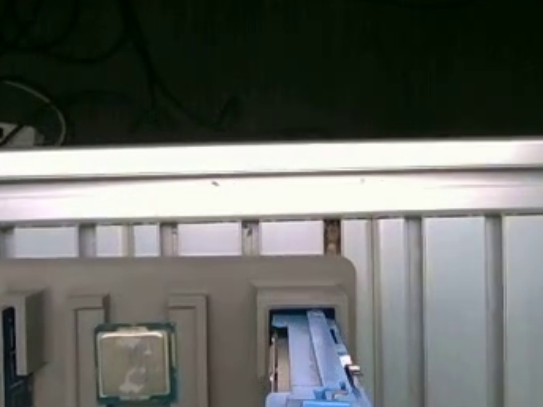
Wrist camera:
1. 0.07 m of clearance, enough for the processor?
A: Yes
B: No
A
2. In terms of depth, which comes first from the camera: the disk or the grey holder tray?
A: the grey holder tray
B: the disk
B
3. How far from the camera would you say the processor is?
A: 0.287 m
B: 0.569 m
A
